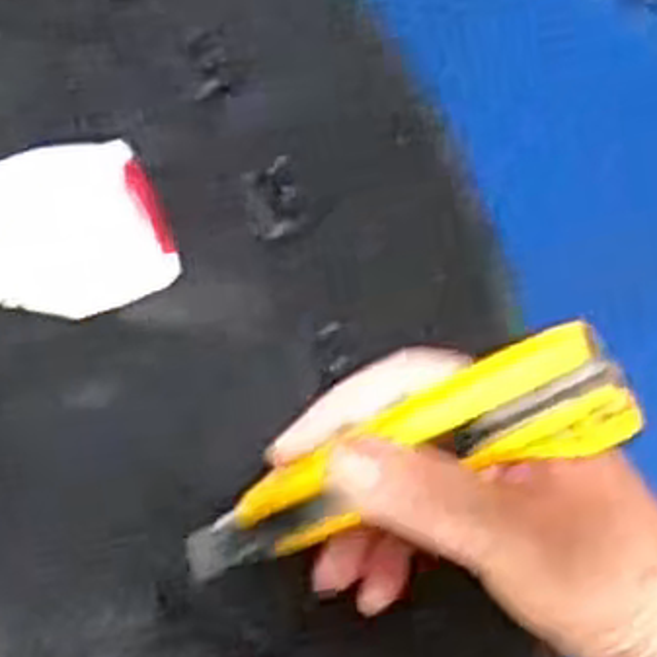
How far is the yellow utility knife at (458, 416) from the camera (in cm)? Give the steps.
Edges: (186, 542), (635, 393)
True span across the view: about 15.0 cm
Apparent span = sqrt((635 - 186)^2 + (542 - 393)^2) = 473 px
Focal length: about 1350 px
Distance = focal length * true span / apparent span = 1350 * 15.0 / 473 = 42.8 cm
